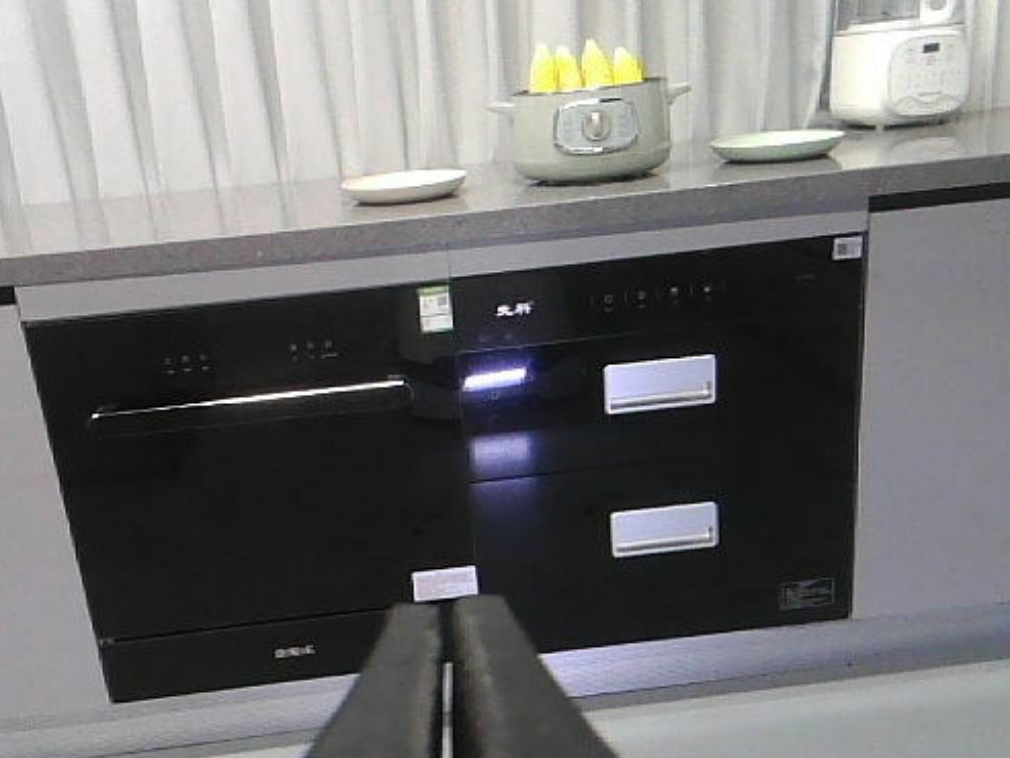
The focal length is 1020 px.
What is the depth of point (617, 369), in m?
1.473
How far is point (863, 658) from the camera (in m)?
1.670
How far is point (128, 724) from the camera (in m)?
1.618
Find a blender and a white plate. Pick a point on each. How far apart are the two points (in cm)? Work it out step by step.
Blender: at (900, 58), depth ≈ 174.8 cm
White plate: at (408, 185), depth ≈ 147.7 cm
Offset across the image ≈ 86.8 cm
Depth offset = 174.8 − 147.7 = 27.1 cm
Total distance = √(offset across the image² + depth offset²) = √(86.8² + 27.1²) = 90.9 cm
